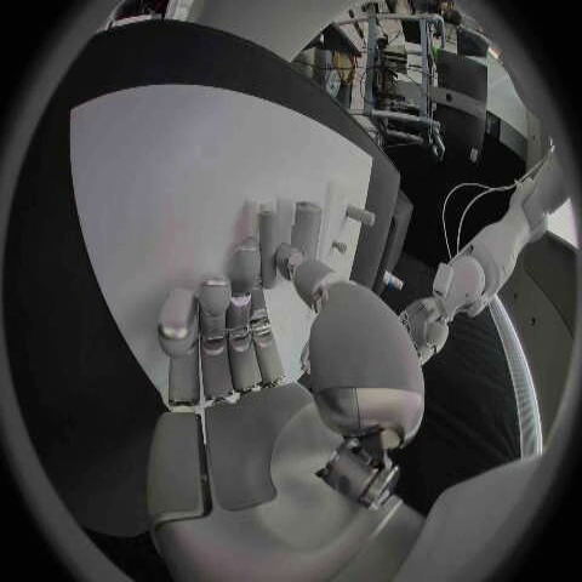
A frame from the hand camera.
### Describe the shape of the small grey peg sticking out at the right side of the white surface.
It is shaped like a short cylinder.

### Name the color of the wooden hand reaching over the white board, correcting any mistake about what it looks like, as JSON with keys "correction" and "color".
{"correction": "The hand is not wooden; it is a mechanical robot hand", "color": "grey"}

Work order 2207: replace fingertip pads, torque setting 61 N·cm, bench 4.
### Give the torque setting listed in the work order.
61 N·cm

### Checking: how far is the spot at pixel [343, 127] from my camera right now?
Around 174 mm.

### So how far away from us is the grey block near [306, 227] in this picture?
I'd estimate 143 mm.

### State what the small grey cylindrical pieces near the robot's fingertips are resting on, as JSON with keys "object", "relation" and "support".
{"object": "small grey cylindrical pieces", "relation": "on", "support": "white board"}

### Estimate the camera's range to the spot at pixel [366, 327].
63 mm, roughly.

